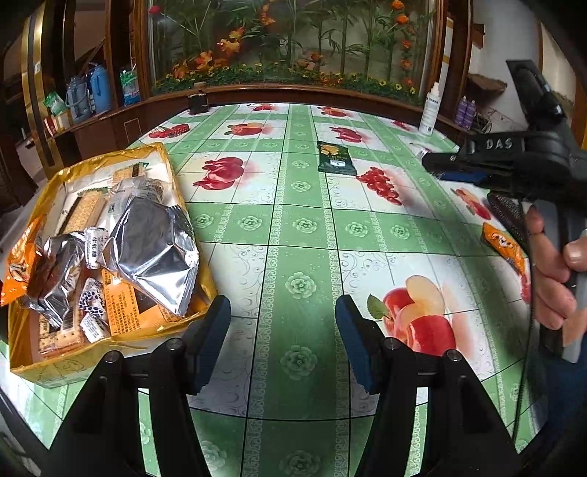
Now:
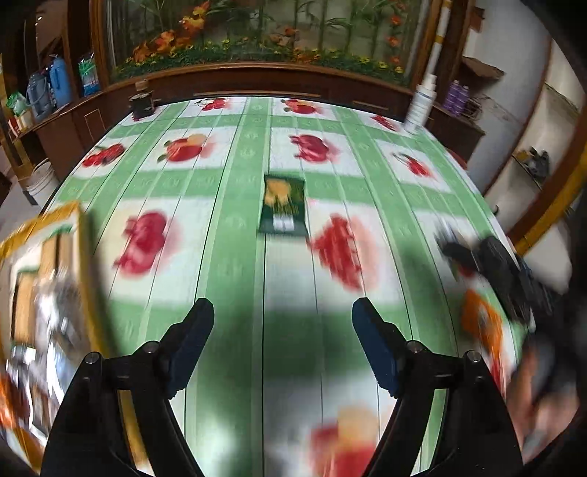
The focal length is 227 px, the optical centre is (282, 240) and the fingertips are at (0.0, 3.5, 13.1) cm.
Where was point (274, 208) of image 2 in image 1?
[329, 157]
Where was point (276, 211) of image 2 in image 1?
[331, 159]
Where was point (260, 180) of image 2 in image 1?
[314, 146]
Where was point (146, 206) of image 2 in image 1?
[222, 155]
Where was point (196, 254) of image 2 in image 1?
[271, 178]
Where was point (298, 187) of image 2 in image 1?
[344, 150]
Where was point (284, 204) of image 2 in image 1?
[336, 156]
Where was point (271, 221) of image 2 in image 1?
[328, 162]
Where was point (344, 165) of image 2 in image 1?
[374, 145]
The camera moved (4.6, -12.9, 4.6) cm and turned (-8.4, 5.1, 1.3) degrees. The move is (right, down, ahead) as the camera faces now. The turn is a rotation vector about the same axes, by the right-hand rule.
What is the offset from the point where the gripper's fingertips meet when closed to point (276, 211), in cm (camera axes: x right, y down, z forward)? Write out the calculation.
Same point in image 1: (331, 159)
Lens distortion: too large to triangulate
Depth ≈ 23.8 cm
Right of the camera = (x - centre x) · depth / focal length = (276 - 282) · 23.8 / 227 = -0.6 cm
Down from the camera = (y - centre y) · depth / focal length = (211 - 240) · 23.8 / 227 = -3.0 cm
Offset = (right, down, depth) - fingertips = (-0.6, -3.0, 23.8) - (0.0, 3.5, 13.1) = (-0.6, -6.5, 10.7) cm
Is that point where the fingertips would close? no
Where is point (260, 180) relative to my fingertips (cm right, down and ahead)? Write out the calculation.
Same point in image 1: (314, 146)
Lens distortion: too large to triangulate
Depth ≈ 28.3 cm
Right of the camera ≈ -2.8 cm
Down from the camera ≈ -7.7 cm
Offset = (right, down, depth) - fingertips = (-2.8, -7.7, 28.3) - (0.0, 3.5, 13.1) = (-2.8, -11.2, 15.2) cm
Is that point where the fingertips would close? no
